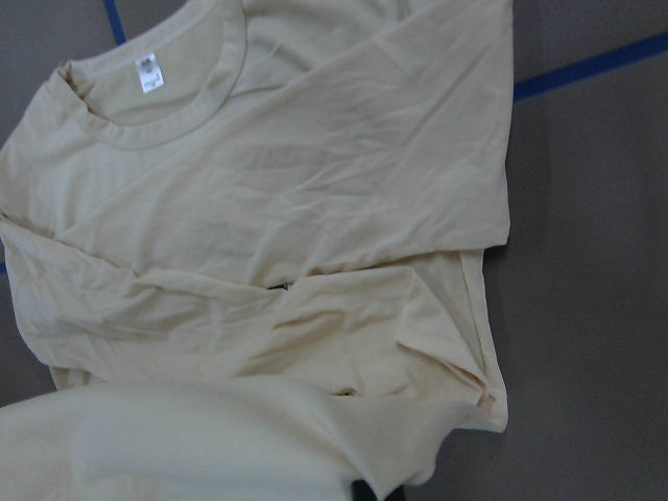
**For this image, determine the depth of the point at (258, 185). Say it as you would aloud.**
Thirty-five centimetres

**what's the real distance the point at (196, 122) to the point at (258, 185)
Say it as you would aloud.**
Seven centimetres

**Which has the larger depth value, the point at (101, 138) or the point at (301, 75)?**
The point at (101, 138)

